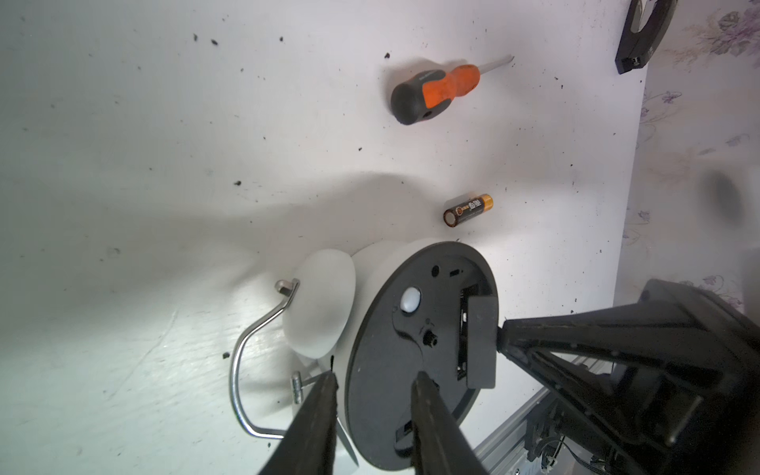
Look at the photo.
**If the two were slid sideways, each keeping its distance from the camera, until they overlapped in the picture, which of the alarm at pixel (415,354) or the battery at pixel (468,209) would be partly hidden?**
The battery.

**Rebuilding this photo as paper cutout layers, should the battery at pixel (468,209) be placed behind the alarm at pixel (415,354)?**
Yes.

